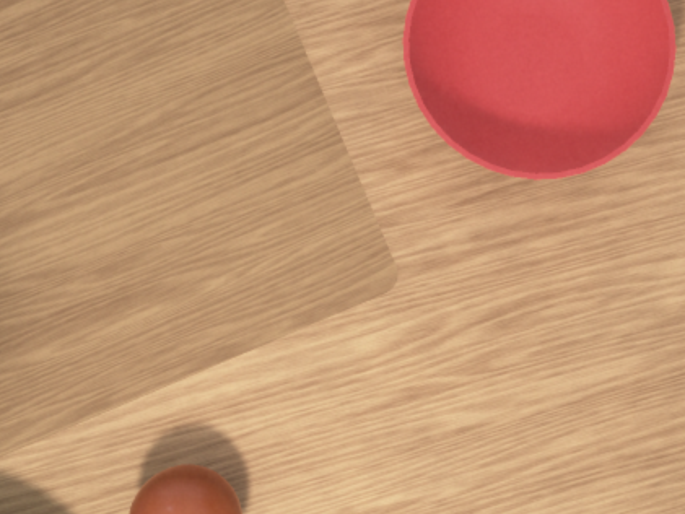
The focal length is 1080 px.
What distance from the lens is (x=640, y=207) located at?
58.1cm

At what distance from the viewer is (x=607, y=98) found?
22.65 inches

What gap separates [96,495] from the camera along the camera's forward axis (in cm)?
59.4

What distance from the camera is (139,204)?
23.74 inches

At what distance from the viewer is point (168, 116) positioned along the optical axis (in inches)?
23.82

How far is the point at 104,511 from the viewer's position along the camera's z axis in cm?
59.3
